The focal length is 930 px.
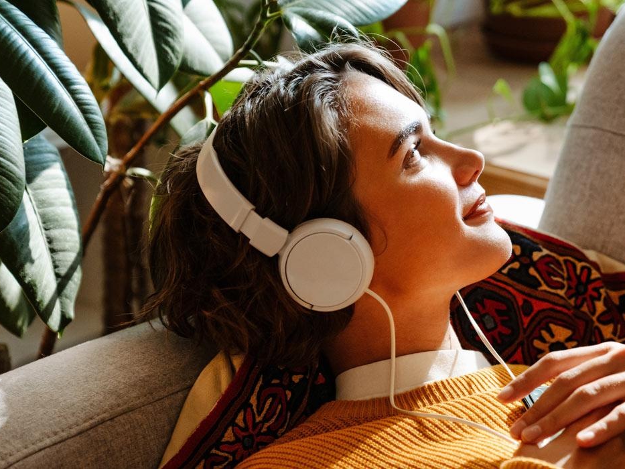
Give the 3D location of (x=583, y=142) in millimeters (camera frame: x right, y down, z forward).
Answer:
(402, -137, 1339)

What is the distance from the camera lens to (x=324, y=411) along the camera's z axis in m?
1.07

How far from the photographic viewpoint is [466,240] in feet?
3.32

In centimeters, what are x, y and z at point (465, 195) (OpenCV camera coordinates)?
(18, -4, 105)

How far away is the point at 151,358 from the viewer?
1.07 metres

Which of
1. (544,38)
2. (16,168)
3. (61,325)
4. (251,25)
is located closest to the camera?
(16,168)

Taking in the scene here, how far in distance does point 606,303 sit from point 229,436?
21.6 inches

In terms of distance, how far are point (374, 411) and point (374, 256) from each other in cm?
18

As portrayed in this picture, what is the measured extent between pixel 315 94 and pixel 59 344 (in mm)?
1254

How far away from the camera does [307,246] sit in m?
0.97

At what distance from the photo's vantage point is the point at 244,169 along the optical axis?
40.5 inches

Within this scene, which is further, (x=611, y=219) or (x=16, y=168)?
(x=611, y=219)

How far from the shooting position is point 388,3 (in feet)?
3.97

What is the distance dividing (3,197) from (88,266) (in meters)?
1.32

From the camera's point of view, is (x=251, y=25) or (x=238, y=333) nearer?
(x=238, y=333)

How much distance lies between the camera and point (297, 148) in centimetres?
101

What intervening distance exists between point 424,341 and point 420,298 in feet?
0.22

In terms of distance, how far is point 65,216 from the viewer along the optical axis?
113cm

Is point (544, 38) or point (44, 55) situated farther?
point (544, 38)

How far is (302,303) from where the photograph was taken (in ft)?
3.23

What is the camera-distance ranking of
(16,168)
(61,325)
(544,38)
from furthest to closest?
(544,38) > (61,325) > (16,168)

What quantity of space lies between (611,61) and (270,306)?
0.65 metres

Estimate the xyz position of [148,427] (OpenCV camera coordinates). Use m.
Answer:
(-0.17, 0.21, 1.02)
